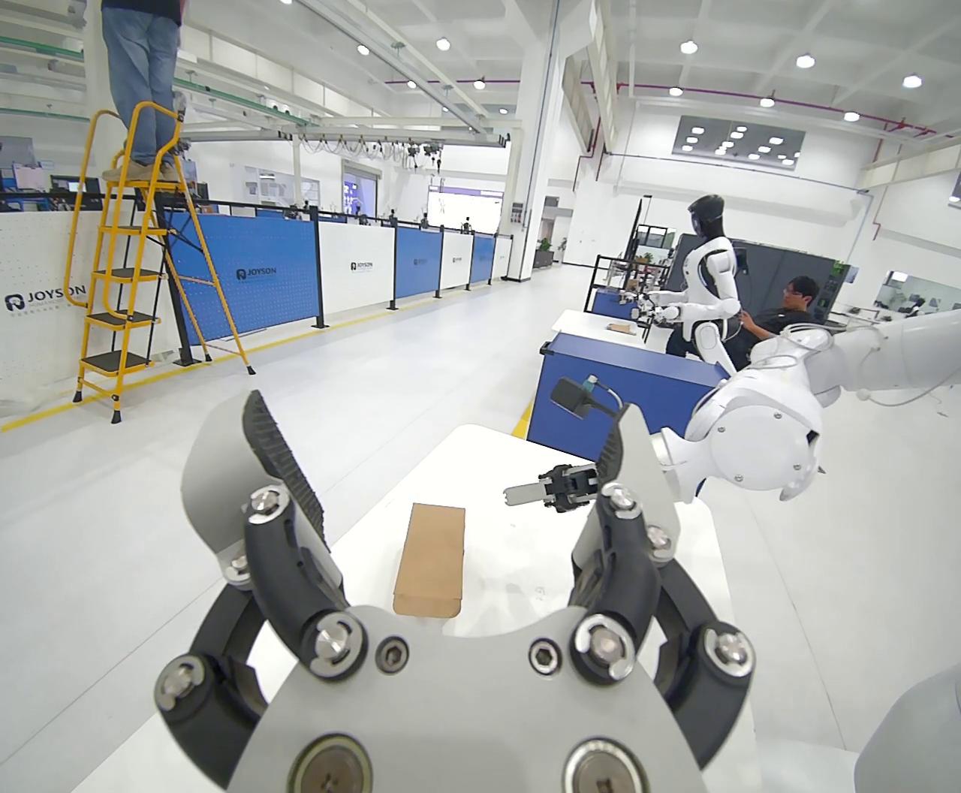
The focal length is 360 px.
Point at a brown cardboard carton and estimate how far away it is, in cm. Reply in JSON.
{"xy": [429, 587], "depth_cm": 42.7}
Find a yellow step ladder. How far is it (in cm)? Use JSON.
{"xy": [115, 364], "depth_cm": 195.5}
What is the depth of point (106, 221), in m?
1.911
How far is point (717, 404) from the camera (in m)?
0.343
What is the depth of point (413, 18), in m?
4.797
